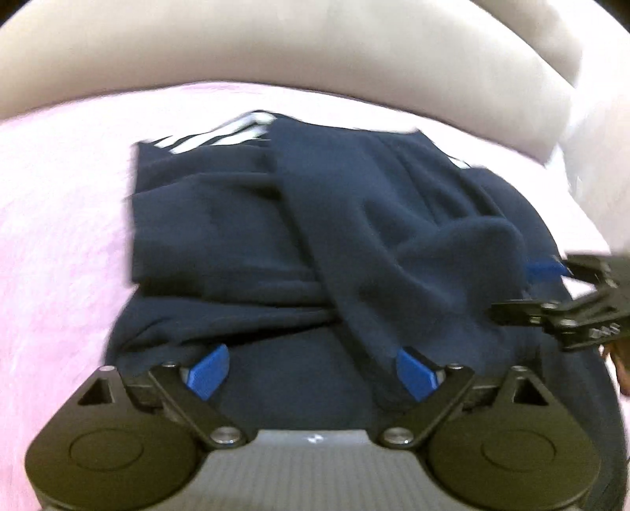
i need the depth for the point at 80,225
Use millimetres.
187 millimetres
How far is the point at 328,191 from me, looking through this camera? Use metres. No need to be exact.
0.19 metres
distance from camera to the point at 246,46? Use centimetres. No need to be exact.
35 centimetres
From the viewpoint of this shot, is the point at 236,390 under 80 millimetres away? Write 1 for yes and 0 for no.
0
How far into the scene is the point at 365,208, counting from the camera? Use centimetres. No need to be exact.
19 centimetres
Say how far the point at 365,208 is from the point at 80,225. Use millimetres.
235 millimetres
